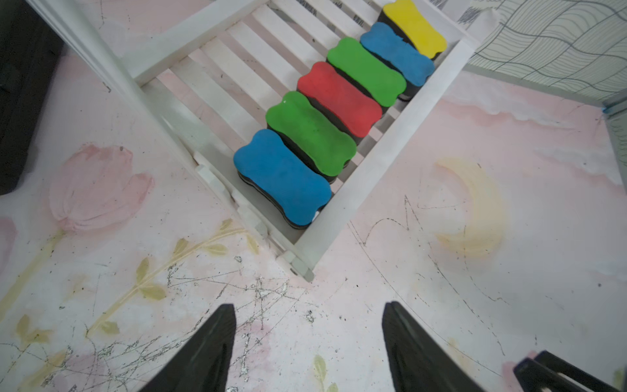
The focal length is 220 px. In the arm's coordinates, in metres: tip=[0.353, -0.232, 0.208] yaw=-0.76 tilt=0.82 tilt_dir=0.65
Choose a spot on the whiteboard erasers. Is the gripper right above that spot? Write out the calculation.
Whiteboard erasers: at (339, 98)
Where the gripper would land: (283, 287)
Offset right in the image ≈ 0.032 m
Offset up in the image ≈ 0.142 m
Image right, in the arm's axes = (cos(yaw), sin(yaw)) = (cos(-0.76), sin(-0.76)) = (0.725, -0.689)
Image up, in the arm's axes = (-sin(yaw), cos(yaw)) = (0.689, 0.725)
Move = offset right × image right + offset up × image up = 0.032 × (0.725, -0.689) + 0.142 × (0.689, 0.725) = (0.121, 0.081) m
Goal = tip + move = (0.353, -0.232) + (0.121, 0.081) = (0.474, -0.151) m
Distance to move = √(0.121² + 0.081²) = 0.146 m
Lined up (within 0.02 m)? 0.146 ≥ 0.02, so no
